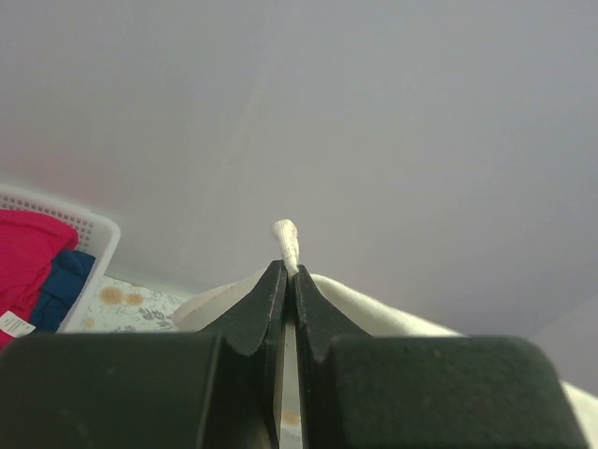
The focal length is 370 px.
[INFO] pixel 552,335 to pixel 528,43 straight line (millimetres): 659
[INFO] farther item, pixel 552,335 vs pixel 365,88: pixel 552,335
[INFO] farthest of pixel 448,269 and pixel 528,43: pixel 448,269
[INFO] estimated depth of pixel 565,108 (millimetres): 545
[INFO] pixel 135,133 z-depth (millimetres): 562
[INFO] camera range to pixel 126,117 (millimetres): 546
